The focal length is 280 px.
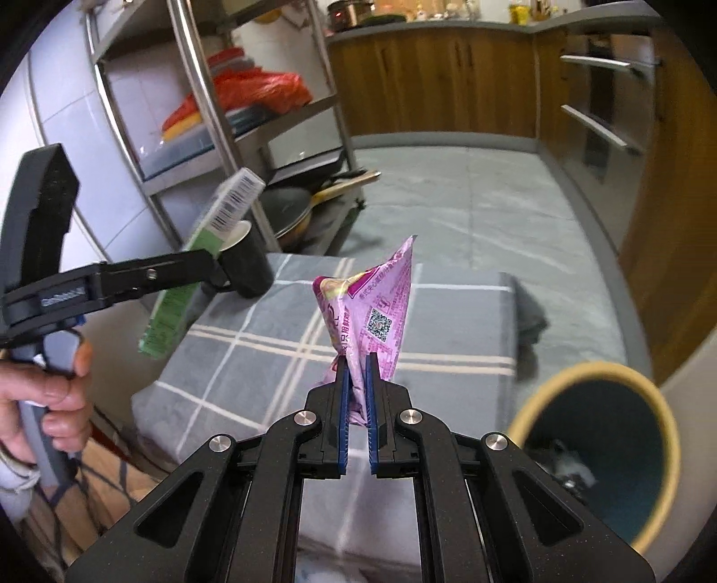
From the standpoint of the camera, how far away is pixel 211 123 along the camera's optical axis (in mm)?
338

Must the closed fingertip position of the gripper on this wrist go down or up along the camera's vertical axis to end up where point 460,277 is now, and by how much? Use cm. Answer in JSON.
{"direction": "up", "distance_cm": 6.5}

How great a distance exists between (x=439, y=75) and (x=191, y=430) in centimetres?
170.4

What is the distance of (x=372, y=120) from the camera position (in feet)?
4.653

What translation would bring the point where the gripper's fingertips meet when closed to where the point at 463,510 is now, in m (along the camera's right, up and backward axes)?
(0.019, -0.005, 0.090)

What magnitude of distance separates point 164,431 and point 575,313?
0.882 m

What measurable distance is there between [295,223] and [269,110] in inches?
10.86

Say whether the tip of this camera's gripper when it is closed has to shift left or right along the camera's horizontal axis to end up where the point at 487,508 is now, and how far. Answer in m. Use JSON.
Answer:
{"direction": "right", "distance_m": 0.029}

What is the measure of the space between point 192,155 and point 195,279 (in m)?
0.437

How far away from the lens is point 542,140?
1.055m

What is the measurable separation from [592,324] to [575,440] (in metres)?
0.390

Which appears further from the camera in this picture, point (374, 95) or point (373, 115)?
point (373, 115)

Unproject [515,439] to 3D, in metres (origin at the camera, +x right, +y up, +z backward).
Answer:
(0.142, -0.130, -0.197)

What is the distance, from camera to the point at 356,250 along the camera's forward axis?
0.866 m

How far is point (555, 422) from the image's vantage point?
10.01 inches

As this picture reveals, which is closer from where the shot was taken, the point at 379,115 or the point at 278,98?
the point at 278,98

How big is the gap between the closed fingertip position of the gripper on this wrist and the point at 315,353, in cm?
23.9

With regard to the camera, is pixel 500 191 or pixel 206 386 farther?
pixel 500 191

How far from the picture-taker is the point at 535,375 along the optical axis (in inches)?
18.73

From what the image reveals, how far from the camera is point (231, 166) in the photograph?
0.401m

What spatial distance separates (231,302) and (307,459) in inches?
17.67

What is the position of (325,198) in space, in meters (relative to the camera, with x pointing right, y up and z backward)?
(-0.093, 0.271, -0.723)

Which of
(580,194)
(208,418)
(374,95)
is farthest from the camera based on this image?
(374,95)

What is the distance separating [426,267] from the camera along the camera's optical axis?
1.380 feet

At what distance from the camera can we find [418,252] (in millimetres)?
803

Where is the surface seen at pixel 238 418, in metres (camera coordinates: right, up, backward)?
(-0.156, -0.157, -0.305)

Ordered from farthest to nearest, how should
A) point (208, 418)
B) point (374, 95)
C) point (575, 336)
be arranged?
point (374, 95)
point (575, 336)
point (208, 418)
